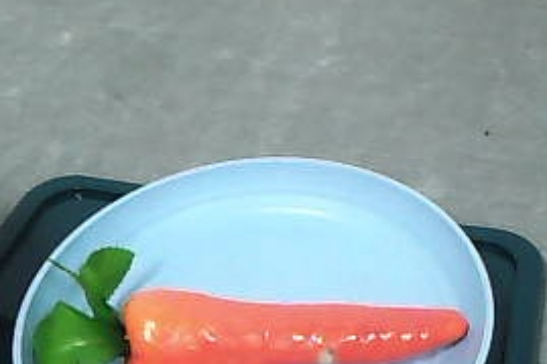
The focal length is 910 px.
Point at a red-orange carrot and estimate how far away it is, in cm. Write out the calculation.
Pixel: (192, 338)
Edge pixels: (127, 339), (456, 339)
Size in the image = 456 − 127 = 329 px
Real size ≈ 13.2 cm
Depth = focal length × real size ÷ size in the image = 910 × 13.2 ÷ 329 = 36.5 cm
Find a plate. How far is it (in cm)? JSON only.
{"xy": [289, 230], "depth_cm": 44.2}
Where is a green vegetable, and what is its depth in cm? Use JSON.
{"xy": [74, 342], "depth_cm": 36.2}
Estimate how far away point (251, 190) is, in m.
0.452
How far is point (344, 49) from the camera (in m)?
0.591
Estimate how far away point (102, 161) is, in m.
0.516
